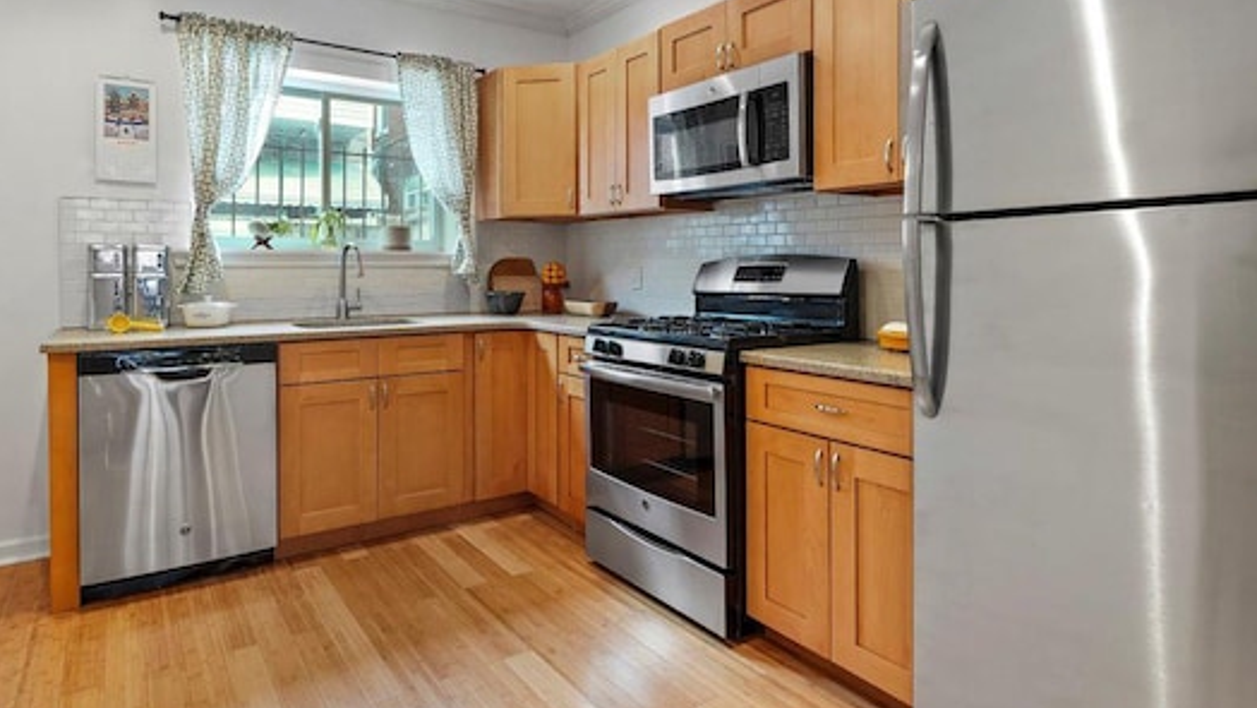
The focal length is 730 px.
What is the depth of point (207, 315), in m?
3.18
